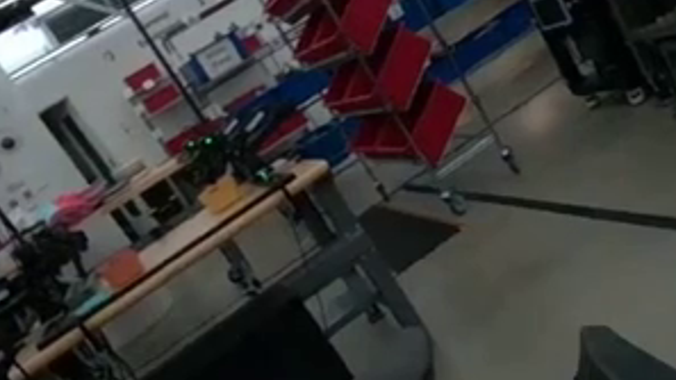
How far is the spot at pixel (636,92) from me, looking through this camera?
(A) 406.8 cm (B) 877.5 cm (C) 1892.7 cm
A
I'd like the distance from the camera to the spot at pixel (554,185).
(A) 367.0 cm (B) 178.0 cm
A
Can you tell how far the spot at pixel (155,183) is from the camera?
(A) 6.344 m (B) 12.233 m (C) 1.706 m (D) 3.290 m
D
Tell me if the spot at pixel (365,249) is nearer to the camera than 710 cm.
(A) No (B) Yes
B
